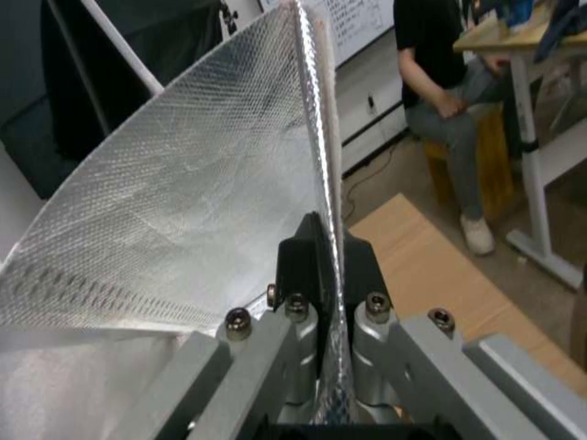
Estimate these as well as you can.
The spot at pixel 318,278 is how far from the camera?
4.1 inches.

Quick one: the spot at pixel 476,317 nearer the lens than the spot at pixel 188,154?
No.

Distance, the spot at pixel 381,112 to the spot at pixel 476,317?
98.7 inches.

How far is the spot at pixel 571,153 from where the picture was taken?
40.9 inches.

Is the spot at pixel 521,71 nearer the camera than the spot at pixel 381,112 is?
Yes.

